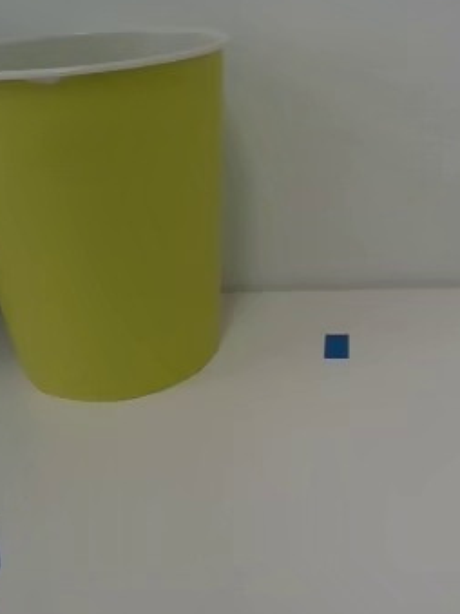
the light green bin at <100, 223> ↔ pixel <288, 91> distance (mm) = 219
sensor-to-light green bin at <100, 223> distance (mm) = 438
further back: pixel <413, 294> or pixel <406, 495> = pixel <413, 294>
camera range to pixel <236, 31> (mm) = 554
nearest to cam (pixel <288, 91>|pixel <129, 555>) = pixel <129, 555>
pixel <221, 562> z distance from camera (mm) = 364
